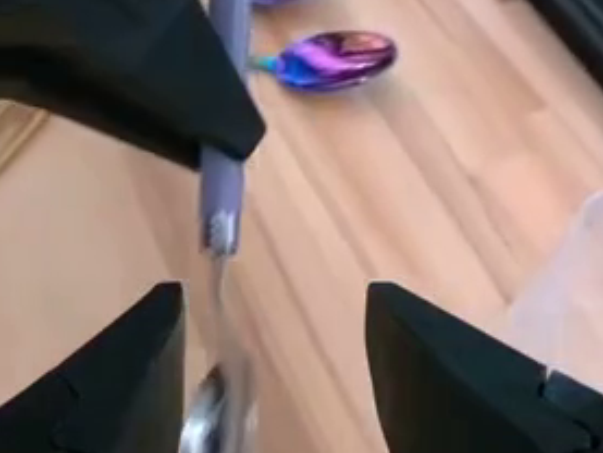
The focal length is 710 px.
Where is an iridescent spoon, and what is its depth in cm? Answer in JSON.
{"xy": [338, 59], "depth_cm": 38.2}
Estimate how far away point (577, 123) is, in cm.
40.7
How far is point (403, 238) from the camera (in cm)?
36.1
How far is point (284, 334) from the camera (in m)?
0.332
